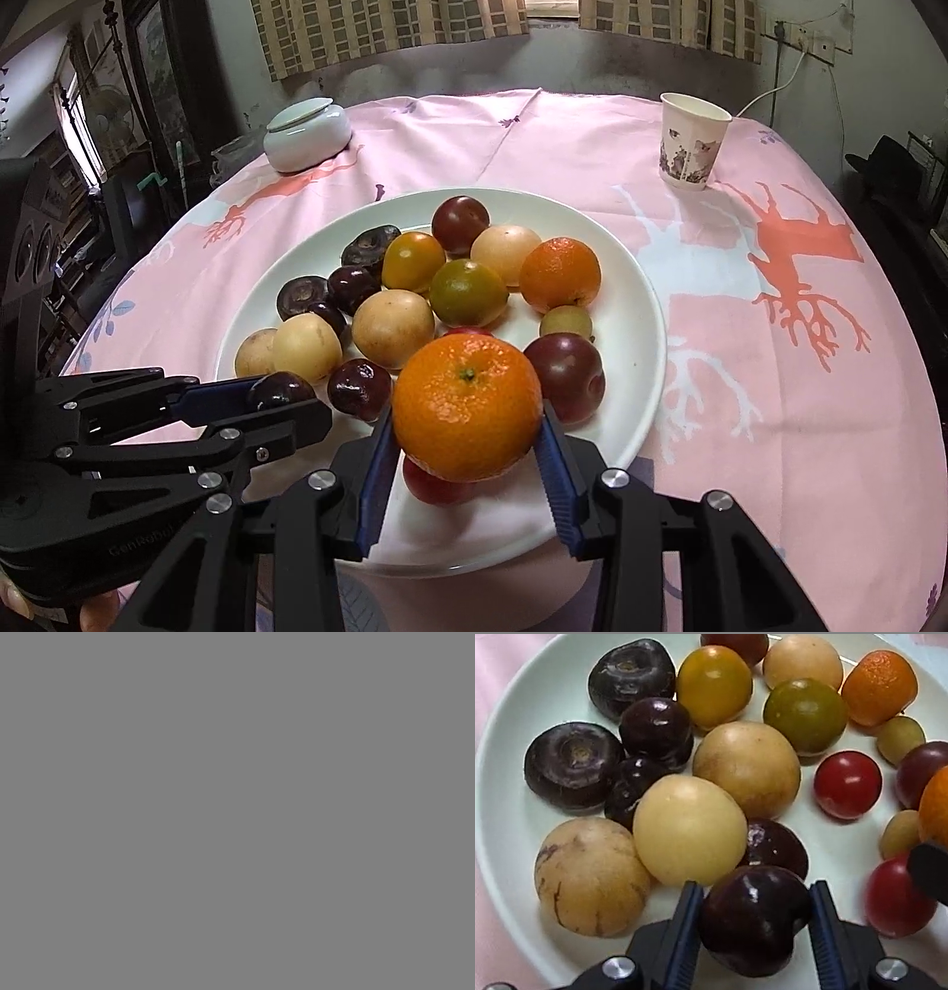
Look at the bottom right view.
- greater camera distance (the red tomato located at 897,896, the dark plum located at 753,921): the red tomato
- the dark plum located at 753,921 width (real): 2.6cm
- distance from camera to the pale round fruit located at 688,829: 12.7cm
